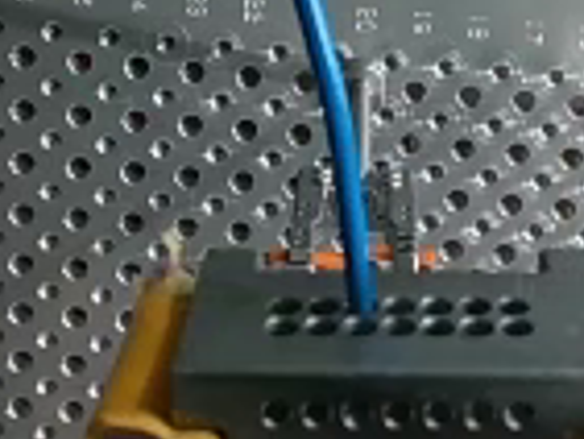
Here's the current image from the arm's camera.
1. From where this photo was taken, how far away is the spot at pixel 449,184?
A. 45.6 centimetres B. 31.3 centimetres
A
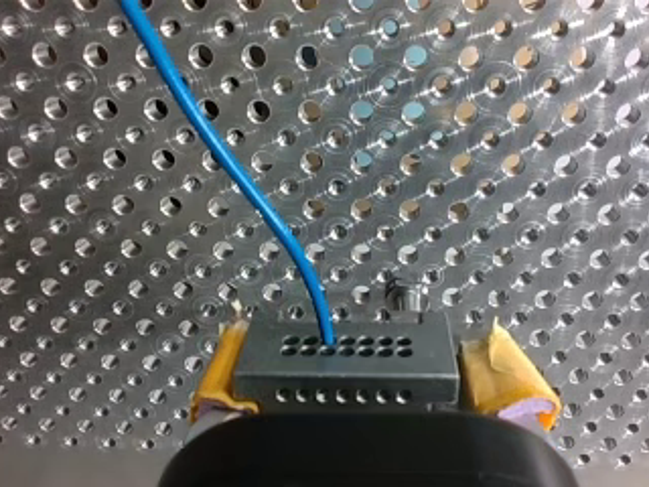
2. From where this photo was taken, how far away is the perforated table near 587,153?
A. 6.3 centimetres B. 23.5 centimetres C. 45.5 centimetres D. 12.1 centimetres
B
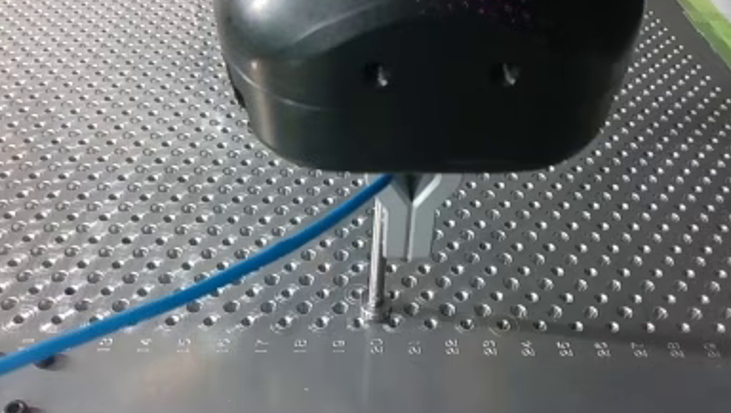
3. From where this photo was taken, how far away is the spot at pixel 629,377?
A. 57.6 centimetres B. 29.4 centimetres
B
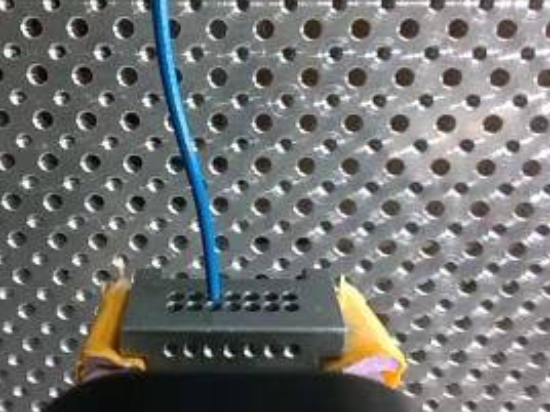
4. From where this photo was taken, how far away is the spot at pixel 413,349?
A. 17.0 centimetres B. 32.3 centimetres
B
